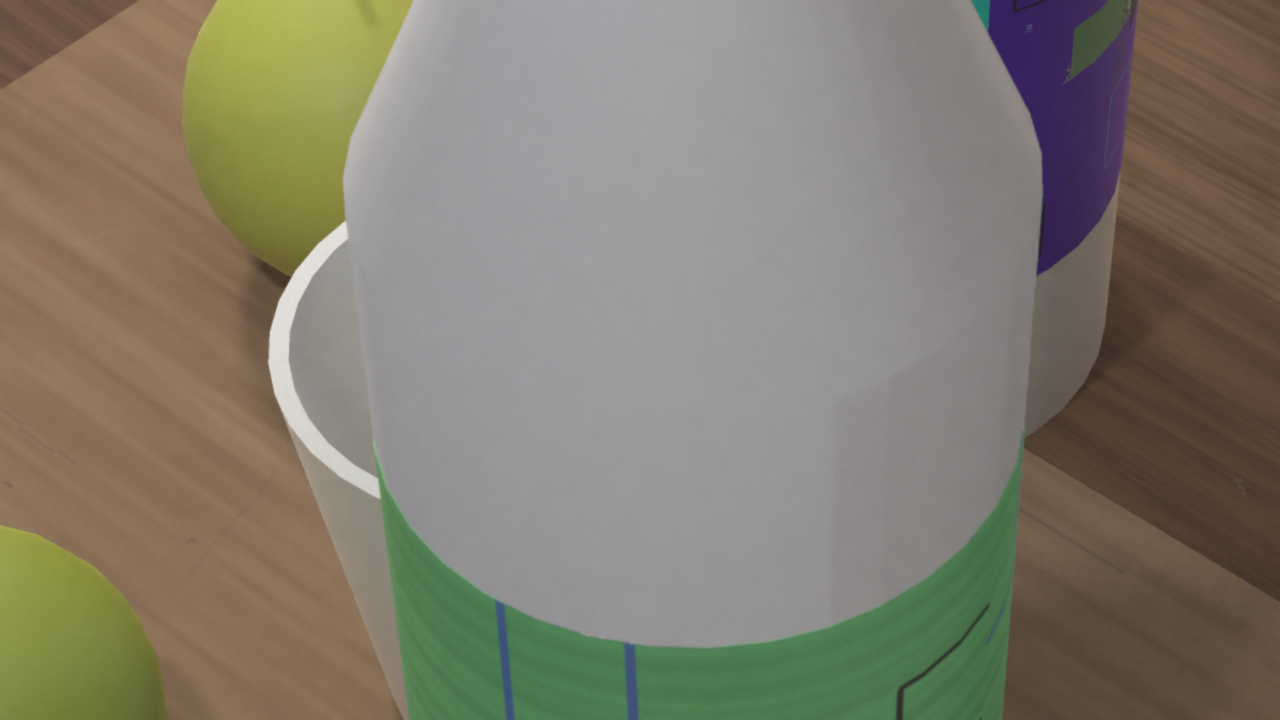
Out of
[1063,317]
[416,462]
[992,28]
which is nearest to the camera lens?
[416,462]

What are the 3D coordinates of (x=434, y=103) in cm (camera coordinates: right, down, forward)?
(-2.1, -2.6, 33.2)

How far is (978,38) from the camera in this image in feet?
1.120

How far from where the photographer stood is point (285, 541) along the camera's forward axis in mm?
567

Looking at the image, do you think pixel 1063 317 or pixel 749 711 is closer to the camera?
pixel 749 711

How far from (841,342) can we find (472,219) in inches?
1.54

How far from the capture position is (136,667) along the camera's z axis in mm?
495

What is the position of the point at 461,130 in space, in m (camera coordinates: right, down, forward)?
(-0.018, -0.023, 0.328)

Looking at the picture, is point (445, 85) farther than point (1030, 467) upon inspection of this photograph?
No

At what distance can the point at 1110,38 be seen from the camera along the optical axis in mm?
528

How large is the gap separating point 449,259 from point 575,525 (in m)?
0.032

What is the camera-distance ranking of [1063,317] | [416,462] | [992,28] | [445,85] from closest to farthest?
[445,85] < [416,462] < [992,28] < [1063,317]

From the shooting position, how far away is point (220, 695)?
0.544 meters

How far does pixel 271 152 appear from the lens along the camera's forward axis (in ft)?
1.873

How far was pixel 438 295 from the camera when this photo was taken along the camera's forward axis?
13.19 inches

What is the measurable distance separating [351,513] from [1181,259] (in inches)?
7.78

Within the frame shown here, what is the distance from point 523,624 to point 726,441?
0.136 feet

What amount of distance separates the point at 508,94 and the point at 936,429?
5.9cm

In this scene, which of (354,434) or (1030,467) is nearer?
(354,434)

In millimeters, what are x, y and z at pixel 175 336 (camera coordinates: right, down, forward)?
(-86, -4, 604)

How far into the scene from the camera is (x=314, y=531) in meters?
0.569

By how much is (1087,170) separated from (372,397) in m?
0.210

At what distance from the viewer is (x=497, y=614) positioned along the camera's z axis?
0.362m
